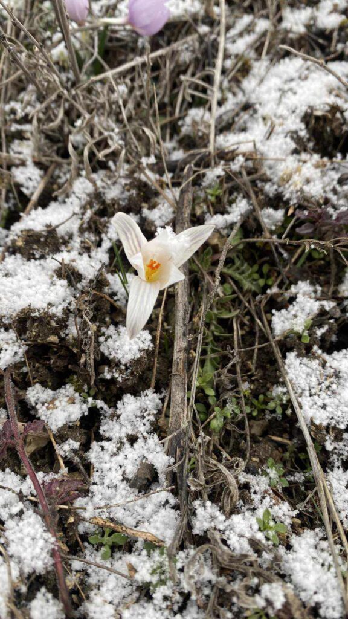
A grasp on the crocus petal at pixel (x=141, y=304) requires a jaw opening of about 1.3 centimeters.
Width-wise, the white crocus flower at pixel (x=154, y=263) comes in at 5.7 centimeters.
The breadth of the green sprout at pixel (x=108, y=541) is about 1.7 centimeters.
